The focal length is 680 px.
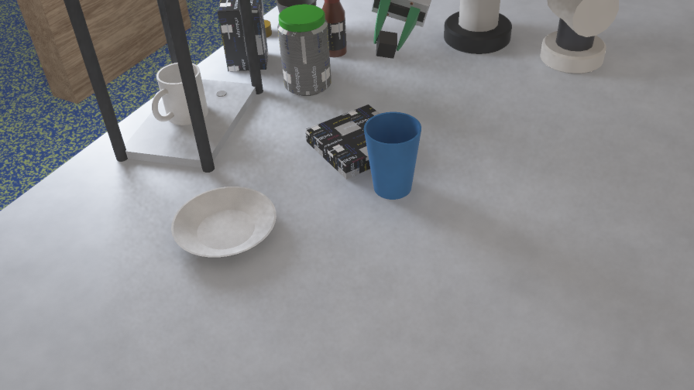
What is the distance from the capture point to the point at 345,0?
59.96 inches

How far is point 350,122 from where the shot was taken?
3.634 ft

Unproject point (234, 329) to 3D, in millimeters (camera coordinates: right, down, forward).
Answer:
(-137, 164, 828)

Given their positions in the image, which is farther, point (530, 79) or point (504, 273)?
point (530, 79)

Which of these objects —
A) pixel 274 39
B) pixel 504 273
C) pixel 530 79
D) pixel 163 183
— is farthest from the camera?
pixel 274 39

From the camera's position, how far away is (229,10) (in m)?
1.225

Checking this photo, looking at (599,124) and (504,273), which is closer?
(504,273)

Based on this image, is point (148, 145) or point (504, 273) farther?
point (148, 145)

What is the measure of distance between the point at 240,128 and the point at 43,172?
1.520m

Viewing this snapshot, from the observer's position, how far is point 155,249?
0.940 meters

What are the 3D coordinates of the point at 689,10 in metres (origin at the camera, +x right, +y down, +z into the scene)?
(0.713, -0.384, 1.413)

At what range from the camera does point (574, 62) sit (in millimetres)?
1224

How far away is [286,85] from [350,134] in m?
0.212

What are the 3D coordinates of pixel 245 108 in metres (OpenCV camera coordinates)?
(-0.178, -0.152, 1.196)

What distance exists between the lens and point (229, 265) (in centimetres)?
91.1

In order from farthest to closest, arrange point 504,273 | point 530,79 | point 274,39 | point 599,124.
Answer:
1. point 274,39
2. point 530,79
3. point 599,124
4. point 504,273

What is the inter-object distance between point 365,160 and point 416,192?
0.309 ft

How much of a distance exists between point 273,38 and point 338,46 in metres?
0.165

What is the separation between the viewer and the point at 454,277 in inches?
34.50

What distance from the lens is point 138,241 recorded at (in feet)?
3.127

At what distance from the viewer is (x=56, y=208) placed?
40.00 inches

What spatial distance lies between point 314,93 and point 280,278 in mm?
440

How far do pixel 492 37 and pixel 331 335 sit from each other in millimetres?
731
